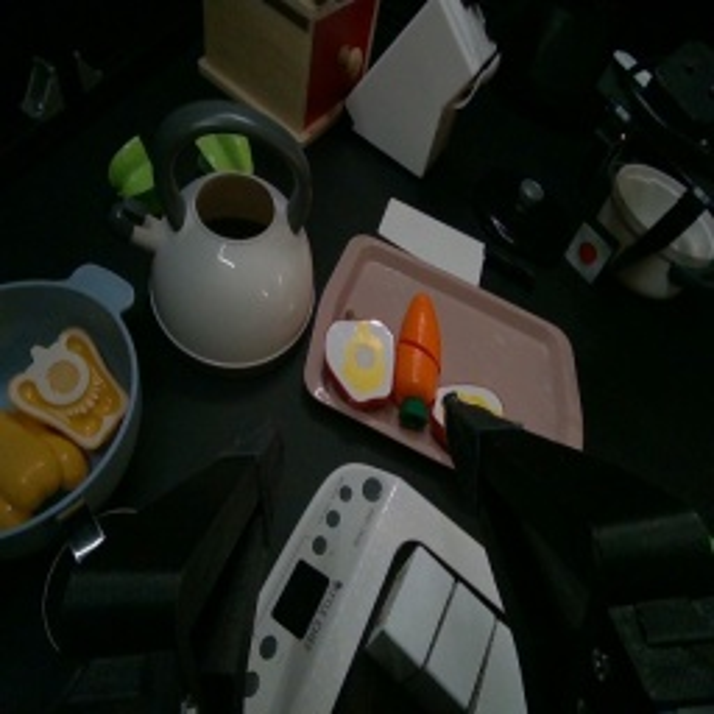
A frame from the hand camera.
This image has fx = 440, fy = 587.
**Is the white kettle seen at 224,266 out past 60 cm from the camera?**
No.

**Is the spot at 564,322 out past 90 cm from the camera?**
No.

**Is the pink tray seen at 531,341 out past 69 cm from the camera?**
No.

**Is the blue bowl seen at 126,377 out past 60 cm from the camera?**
No.

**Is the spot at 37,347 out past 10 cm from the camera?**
Yes.

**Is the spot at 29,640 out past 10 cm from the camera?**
Yes.

